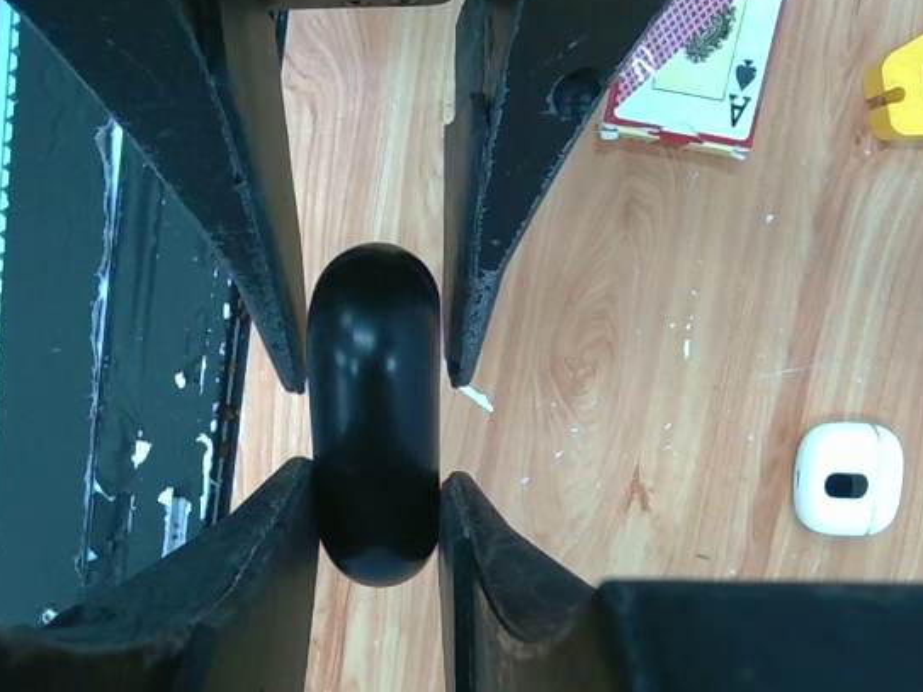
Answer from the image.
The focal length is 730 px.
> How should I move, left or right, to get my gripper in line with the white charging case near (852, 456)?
right
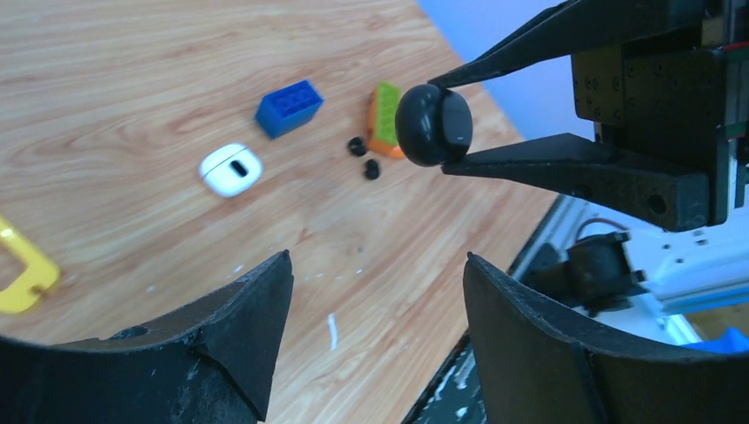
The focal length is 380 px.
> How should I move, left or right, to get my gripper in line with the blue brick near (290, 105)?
left
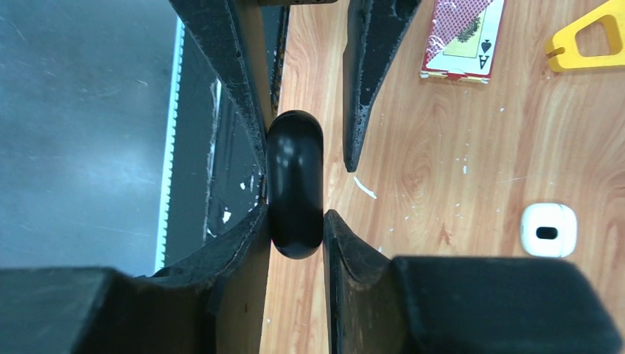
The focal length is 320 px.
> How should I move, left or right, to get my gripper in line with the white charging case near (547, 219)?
right
